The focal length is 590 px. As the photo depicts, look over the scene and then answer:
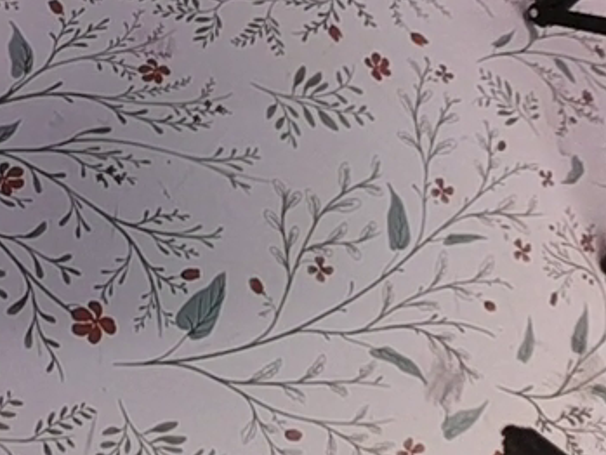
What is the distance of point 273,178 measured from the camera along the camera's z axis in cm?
28.9

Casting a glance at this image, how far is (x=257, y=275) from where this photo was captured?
274mm

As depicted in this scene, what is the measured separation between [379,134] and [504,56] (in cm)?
12.2

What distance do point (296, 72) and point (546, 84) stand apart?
0.18 meters

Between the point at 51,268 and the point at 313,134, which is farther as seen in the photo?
the point at 313,134

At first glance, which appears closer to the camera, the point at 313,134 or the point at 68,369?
the point at 68,369

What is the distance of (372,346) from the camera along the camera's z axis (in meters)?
0.28

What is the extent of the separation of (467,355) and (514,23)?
230 millimetres

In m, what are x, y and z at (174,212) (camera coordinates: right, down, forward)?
(-0.059, -0.007, 0.268)

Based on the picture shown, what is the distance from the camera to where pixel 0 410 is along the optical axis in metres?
0.22

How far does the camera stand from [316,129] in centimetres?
30.4

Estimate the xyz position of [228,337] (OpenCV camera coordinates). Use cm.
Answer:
(-3.3, 5.0, 26.2)

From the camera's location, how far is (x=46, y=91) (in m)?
0.26

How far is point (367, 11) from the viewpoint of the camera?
33.7 centimetres

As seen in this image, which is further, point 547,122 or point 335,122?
point 547,122

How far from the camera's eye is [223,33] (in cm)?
29.9

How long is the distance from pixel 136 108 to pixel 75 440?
15.7cm

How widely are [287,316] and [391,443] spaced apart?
0.270 ft

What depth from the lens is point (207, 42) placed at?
295 mm

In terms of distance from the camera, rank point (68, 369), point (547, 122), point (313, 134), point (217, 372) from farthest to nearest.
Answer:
point (547, 122), point (313, 134), point (217, 372), point (68, 369)

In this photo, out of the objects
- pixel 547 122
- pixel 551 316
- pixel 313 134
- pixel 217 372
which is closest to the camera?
pixel 217 372

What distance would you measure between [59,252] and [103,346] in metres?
0.05

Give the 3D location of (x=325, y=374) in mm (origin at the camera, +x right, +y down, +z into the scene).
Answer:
(11, 69, 274)
